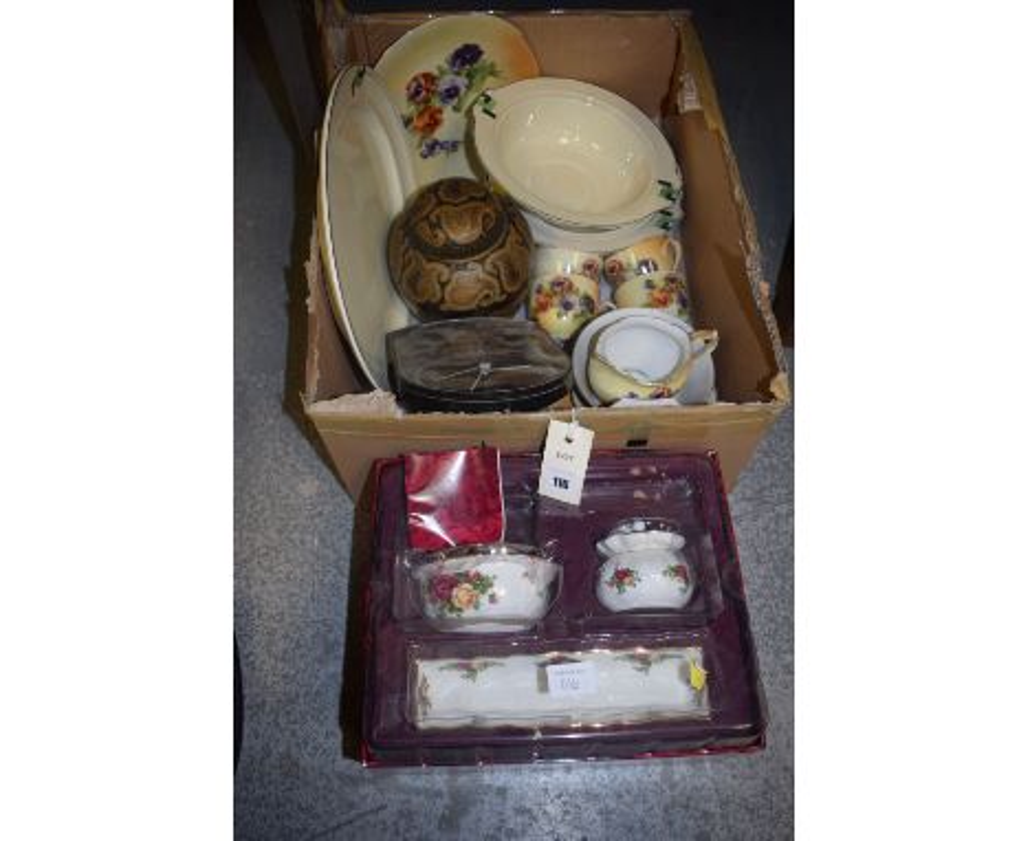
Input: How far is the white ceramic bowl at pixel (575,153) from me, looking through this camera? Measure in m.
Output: 1.411
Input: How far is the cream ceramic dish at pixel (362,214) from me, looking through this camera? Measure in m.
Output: 1.278
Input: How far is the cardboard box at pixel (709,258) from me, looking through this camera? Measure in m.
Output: 1.335
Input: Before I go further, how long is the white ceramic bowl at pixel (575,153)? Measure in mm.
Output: 230
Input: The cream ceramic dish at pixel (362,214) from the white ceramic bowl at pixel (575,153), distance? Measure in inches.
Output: 10.3
